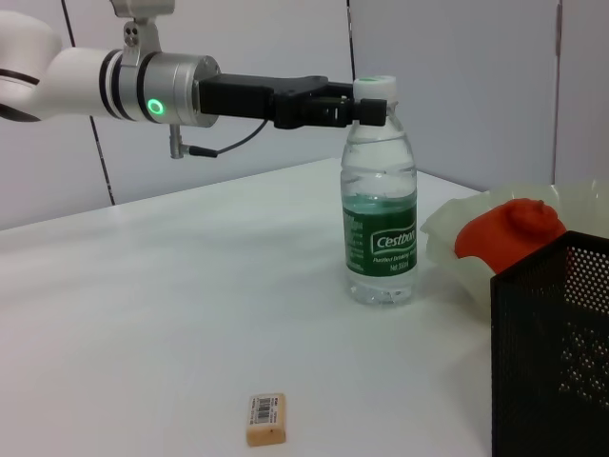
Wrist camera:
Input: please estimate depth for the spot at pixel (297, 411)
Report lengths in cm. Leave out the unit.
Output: 36.6
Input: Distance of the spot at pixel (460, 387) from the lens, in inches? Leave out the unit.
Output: 14.6
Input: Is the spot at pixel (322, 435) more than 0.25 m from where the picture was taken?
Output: Yes
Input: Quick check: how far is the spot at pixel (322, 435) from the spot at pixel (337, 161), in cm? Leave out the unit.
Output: 64.5
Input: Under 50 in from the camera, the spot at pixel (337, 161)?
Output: Yes
